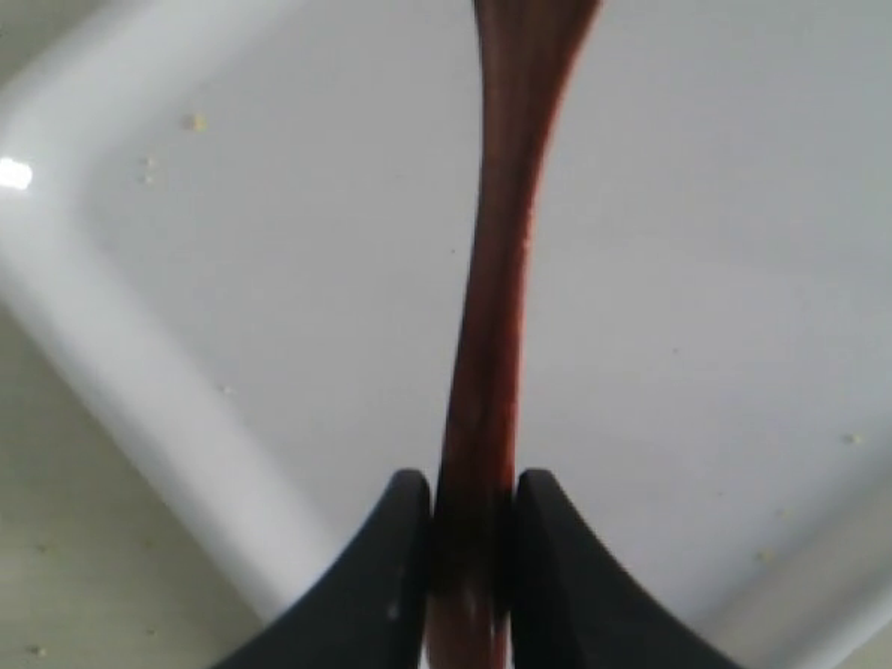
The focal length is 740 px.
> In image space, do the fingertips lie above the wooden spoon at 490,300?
no
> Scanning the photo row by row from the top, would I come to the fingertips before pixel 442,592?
yes
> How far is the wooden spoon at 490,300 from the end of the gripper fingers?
38 mm
